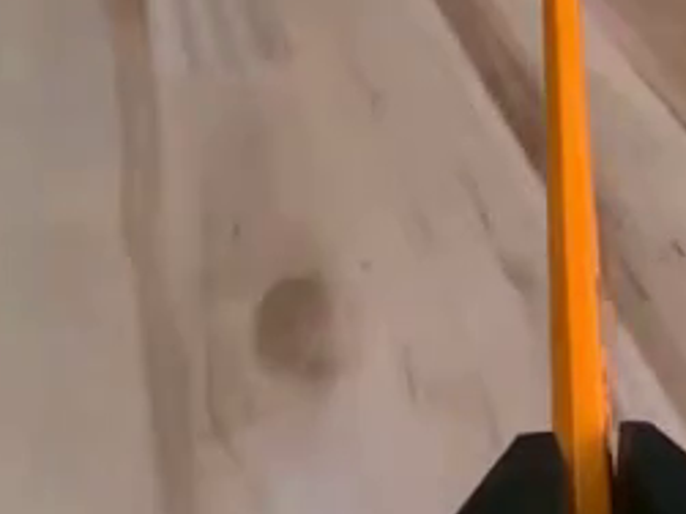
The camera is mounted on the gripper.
Under 500 millimetres from the camera, the spot at column 640, row 124?
Yes
how far away is the spot at column 20, row 468 from the camera in this shot
Give it in mm. Leave out the unit.
168
Along the viewing direction, how far away is the spot at column 684, row 135? Give it in mm. Leave out the unit.
223
Which of these is closer to the viewer: the spot at column 179, row 479 or the spot at column 165, row 107?
spot at column 179, row 479
Estimate the true distance between the spot at column 684, row 135 and the spot at column 20, row 468. Give it in mm. Leave out the unit.
171
I want to know how far the spot at column 651, row 45 is from the camera. Give it in mm. Leave out the unit.
257
How far off is the spot at column 181, row 132 from whoever took this picture? Give it in mm. Leave out the unit.
245
Estimate, in the real 3D scene, the distance from the spot at column 181, row 132 to the spot at column 651, row 45. Give it in mm. Leave out the unit.
137
